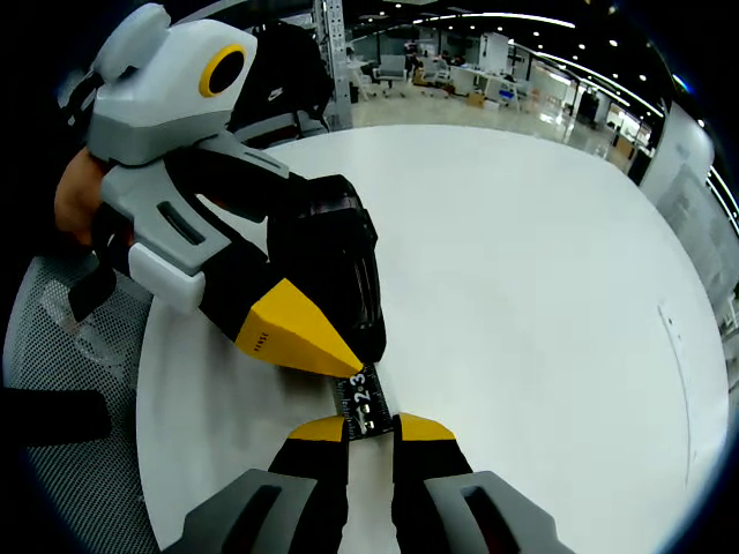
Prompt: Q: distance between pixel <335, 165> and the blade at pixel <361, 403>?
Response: approx. 28.3 cm

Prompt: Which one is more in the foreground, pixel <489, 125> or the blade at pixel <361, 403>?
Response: the blade at pixel <361, 403>

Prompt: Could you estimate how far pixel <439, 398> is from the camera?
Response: approx. 13.3 cm

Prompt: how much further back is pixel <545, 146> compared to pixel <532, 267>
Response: approx. 19.5 cm

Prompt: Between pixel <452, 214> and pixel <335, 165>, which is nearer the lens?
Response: pixel <452, 214>

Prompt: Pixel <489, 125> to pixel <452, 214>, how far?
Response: approx. 330.0 cm

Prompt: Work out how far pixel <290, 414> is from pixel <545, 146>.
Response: approx. 66.0 cm

